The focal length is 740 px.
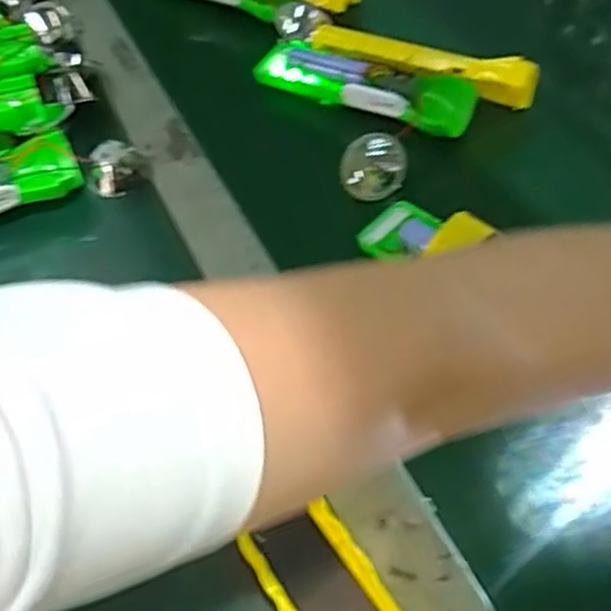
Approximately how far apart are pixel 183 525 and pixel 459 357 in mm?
104

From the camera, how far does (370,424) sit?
0.788ft

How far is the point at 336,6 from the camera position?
23.34 inches

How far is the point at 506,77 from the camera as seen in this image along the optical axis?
50.1 cm

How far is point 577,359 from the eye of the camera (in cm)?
27.3

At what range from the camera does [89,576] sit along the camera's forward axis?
20.9 centimetres

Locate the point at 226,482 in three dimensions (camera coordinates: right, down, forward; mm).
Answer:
(-22, 48, 214)

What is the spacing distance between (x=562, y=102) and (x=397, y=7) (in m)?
0.22

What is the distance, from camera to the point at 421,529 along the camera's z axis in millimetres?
369

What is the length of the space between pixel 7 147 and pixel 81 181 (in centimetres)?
5.9

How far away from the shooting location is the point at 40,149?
49.8 cm

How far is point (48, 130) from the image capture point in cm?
50.7

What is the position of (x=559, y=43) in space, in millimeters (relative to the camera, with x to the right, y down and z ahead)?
(271, -283, 772)

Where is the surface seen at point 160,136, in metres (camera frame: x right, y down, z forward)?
(-0.106, -0.125, 0.531)

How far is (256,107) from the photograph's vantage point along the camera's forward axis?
724 mm
